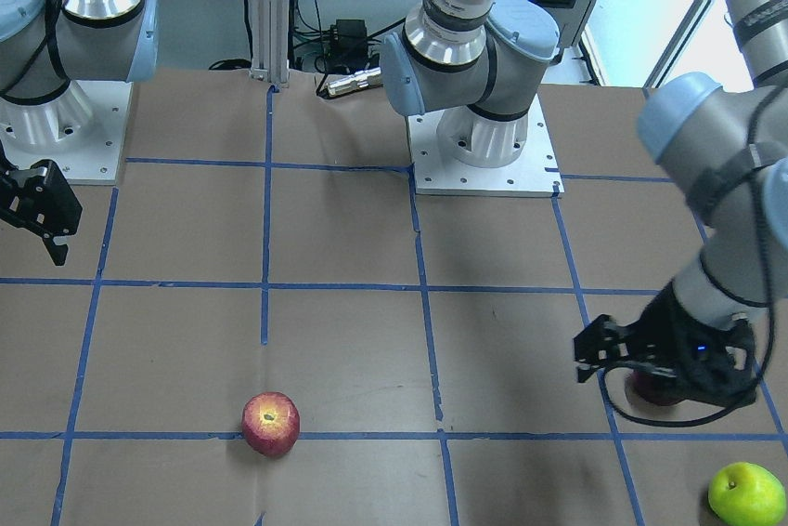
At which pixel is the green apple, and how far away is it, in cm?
(747, 496), 76.8 cm
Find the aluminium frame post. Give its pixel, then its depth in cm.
(267, 19), 109.0 cm
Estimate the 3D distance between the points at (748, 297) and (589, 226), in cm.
55.9
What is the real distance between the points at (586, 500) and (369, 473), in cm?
28.0
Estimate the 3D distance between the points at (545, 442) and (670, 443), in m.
0.171
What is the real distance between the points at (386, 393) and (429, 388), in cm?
6.1
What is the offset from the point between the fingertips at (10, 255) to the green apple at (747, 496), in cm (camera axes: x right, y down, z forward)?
78.6, 26.2, 19.1
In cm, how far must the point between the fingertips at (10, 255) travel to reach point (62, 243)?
6.2
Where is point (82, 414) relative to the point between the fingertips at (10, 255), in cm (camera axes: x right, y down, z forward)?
-3.7, 17.5, 28.0
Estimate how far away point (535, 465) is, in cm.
85.3
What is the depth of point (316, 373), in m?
0.900
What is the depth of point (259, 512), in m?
0.802
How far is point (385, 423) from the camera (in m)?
0.871
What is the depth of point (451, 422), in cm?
87.1
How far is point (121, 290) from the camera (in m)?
0.953
